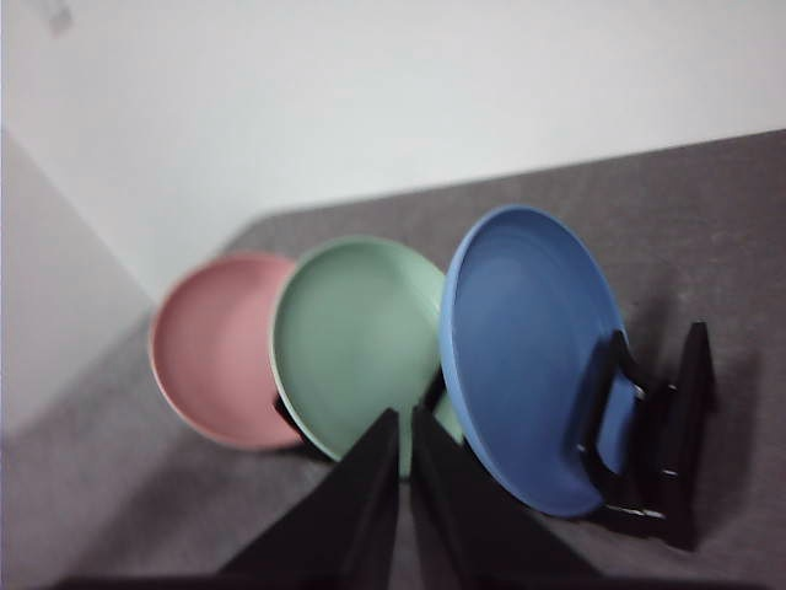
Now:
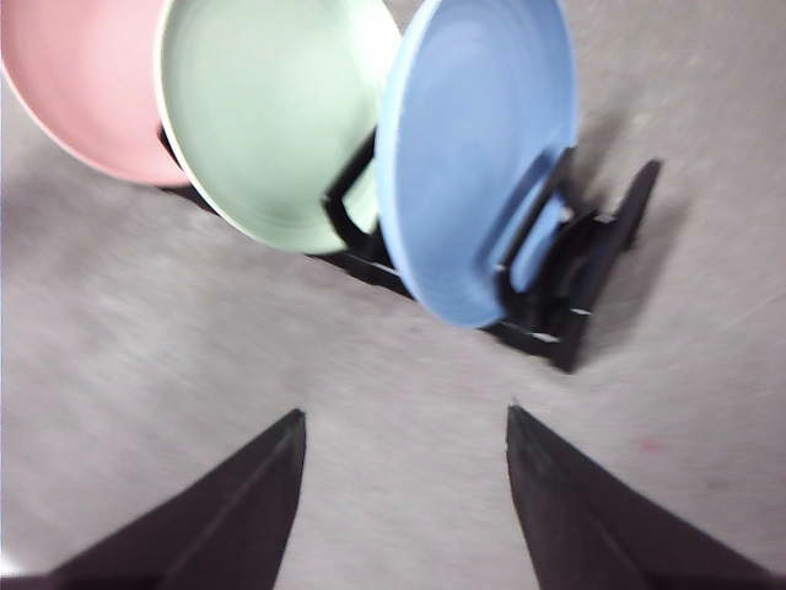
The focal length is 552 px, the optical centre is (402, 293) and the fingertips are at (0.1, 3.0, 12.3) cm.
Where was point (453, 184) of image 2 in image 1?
[521, 381]
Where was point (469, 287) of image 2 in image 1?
[564, 477]
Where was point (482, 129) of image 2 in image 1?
[534, 331]
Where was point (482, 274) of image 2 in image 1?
[573, 463]
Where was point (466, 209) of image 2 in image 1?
[540, 402]
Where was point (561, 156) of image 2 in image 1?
[613, 339]
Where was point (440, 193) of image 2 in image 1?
[511, 390]
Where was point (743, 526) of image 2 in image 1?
out of view
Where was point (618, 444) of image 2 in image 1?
out of view
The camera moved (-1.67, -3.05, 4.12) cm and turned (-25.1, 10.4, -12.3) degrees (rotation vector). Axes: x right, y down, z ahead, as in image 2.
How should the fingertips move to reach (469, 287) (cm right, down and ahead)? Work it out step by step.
Same point in image 1: (564, 477)
Lens distortion: small
Without the rotation = (564, 477) rotated by (25.1, -10.4, 12.3) degrees = (439, 245)
Shift in y = 245 - 287 = -42 px
Pixels from centre = 245 - 293 = -48 px
Depth = (focal length * move down - pixels from centre * move ahead) / shift = (552 * (-3.05) - (-48) * 4.12) / (-42) = (-1683.6 - (-197.76)) / (-42) = -1485.84 / (-42) = 35.4 cm
Right of the camera = (x - centre x) * depth / focal length = (469 - 402) * 35.4 / 552 = 4.3 cm
Down from the camera = (y - centre y) * depth / focal length = (287 - 293) * 35.4 / 552 = -0.4 cm
From the fingertips = (right, down, depth) - fingertips = (4.3, -0.4, 35.4) - (0.1, 3.0, 12.3) = (4.2, -3.4, 23.1) cm
Between the fingers? no
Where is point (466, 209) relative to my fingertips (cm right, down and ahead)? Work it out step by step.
Same point in image 1: (540, 402)
Lens distortion: small
Without the rotation = (540, 402) rotated by (25.1, -10.4, 12.3) degrees = (437, 174)
Shift in y = 174 - 209 = -35 px
Pixels from centre = 174 - 293 = -119 px
Depth = (focal length * move down - pixels from centre * move ahead) / shift = (552 * (-3.05) - (-119) * 4.12) / (-35) = (-1683.6 - (-490.28)) / (-35) = -1193.32 / (-35) = 34.1 cm
Right of the camera = (x - centre x) * depth / focal length = (466 - 402) * 34.1 / 552 = 4.0 cm
Down from the camera = (y - centre y) * depth / focal length = (209 - 293) * 34.1 / 552 = -5.2 cm
From the fingertips = (right, down, depth) - fingertips = (4.0, -5.2, 34.1) - (0.1, 3.0, 12.3) = (3.9, -8.2, 21.8) cm
Between the fingers? no
